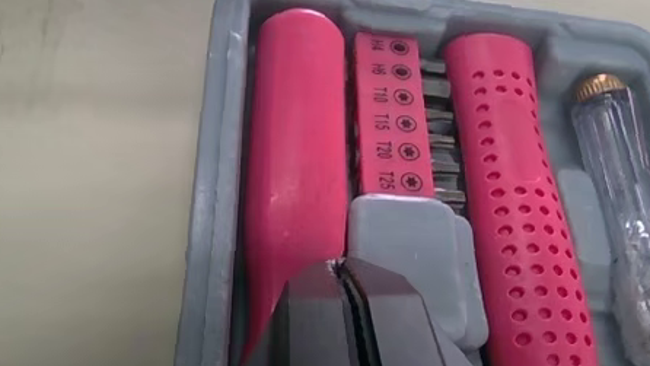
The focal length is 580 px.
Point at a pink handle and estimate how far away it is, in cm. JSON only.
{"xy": [542, 344], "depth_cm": 11.0}
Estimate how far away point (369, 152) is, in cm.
12.7
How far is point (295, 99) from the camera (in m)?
0.127
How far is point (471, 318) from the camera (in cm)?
11.4
